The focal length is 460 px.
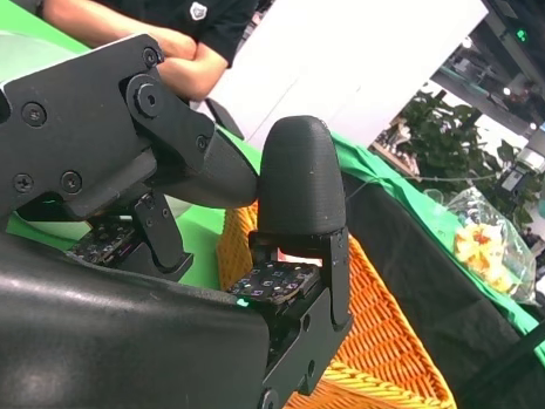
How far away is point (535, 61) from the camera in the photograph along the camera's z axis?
5139mm

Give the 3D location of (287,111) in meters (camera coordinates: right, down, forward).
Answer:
(0.088, -0.532, 2.644)

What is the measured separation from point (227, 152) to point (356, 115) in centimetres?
277.5

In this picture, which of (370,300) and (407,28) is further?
(407,28)

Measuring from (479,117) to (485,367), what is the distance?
4278mm

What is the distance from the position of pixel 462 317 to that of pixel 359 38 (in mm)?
2030

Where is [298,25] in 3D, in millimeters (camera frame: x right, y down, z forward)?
(135, -933, 2390)

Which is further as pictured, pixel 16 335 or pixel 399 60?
pixel 399 60

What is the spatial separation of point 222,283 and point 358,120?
252.0 cm

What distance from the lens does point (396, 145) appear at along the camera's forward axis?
3415 mm

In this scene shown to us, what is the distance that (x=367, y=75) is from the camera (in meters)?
2.678

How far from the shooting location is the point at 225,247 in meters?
0.463

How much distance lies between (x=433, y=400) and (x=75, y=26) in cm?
88.3

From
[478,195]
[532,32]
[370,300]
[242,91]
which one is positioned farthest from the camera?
[532,32]

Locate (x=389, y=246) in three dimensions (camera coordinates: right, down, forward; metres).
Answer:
(0.269, 0.097, 1.044)

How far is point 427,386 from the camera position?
0.383 metres

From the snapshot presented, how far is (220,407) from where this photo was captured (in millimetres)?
84

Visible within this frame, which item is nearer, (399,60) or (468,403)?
(468,403)

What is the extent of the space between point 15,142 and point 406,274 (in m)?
0.981

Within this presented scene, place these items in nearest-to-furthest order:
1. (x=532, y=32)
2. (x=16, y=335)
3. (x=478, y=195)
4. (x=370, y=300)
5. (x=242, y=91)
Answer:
(x=16, y=335) < (x=370, y=300) < (x=478, y=195) < (x=242, y=91) < (x=532, y=32)

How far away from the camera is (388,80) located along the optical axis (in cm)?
274.7

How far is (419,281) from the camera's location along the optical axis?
0.956 metres

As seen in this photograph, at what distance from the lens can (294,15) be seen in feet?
7.735
